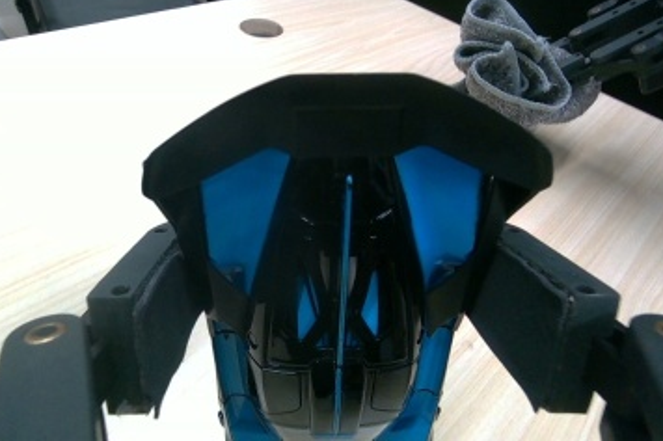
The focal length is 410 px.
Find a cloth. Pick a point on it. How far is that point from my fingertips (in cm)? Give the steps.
Where the fingertips would meet: at (327, 244), depth ≈ 11.4 cm
Cloth: at (507, 60), depth ≈ 28.5 cm
Ahead = object depth - fingertip depth = 28.5 - 11.4 = 17.1 cm
Right of the fingertips ≈ 14.3 cm
Down from the fingertips ≈ -11.9 cm
Straight-line distance = sqrt(ahead^2 + right^2 + down^2) = sqrt(17.1^2 + 14.3^2 + (-11.9)^2) = 25.3 cm
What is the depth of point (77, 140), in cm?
29.1
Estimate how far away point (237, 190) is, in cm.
7.4
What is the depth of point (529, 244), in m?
0.080
